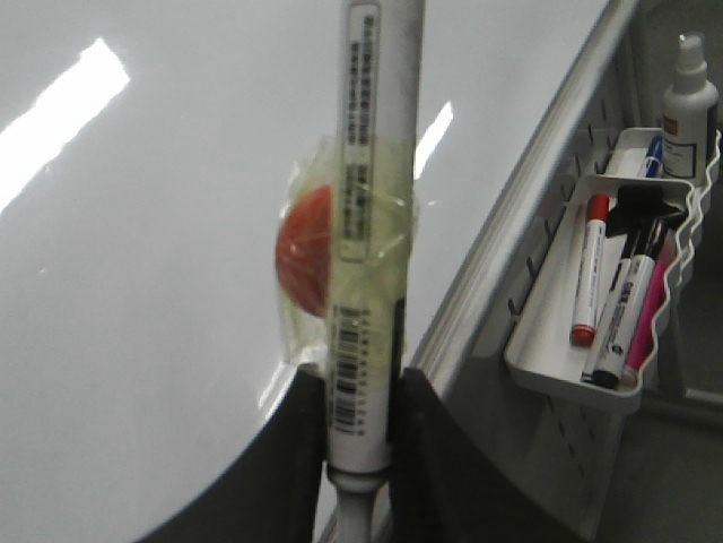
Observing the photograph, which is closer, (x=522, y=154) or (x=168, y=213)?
(x=168, y=213)

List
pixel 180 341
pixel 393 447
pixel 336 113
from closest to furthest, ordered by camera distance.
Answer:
1. pixel 393 447
2. pixel 180 341
3. pixel 336 113

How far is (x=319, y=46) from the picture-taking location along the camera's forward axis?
10.36 inches

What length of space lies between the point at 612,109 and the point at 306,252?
52.9 cm

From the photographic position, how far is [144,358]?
18.4 cm

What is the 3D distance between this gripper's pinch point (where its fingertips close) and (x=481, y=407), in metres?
0.26

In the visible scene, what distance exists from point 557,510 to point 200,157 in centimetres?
43.8

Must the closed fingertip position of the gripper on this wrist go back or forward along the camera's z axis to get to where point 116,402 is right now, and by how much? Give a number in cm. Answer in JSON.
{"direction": "forward", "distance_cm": 6.0}

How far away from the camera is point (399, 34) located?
0.08m

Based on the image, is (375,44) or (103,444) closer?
(375,44)

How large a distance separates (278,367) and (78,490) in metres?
0.07

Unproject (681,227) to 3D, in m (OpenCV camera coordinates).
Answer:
(0.229, -0.015, 0.402)

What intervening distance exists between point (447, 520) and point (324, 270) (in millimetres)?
46

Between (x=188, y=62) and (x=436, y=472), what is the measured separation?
0.675ft

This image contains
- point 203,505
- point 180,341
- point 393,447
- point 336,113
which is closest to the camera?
point 203,505

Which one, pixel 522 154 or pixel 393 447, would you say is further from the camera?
pixel 522 154

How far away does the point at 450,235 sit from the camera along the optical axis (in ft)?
0.78

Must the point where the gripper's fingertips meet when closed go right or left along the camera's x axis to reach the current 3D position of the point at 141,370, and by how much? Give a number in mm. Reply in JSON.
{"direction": "left", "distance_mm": 71}

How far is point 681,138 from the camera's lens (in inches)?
19.05

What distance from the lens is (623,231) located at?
17.02 inches

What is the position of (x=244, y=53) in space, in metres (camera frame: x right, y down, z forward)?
(-0.051, -0.085, 0.245)

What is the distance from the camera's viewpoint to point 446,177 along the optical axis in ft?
0.82

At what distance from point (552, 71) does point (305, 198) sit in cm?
24.6

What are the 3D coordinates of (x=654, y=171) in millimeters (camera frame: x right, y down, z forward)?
(272, -72, 523)

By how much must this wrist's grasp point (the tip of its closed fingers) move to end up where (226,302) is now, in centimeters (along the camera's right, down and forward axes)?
(-4.8, -1.4, 8.2)

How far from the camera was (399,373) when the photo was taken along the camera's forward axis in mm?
100

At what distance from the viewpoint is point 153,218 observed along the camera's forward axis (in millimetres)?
202
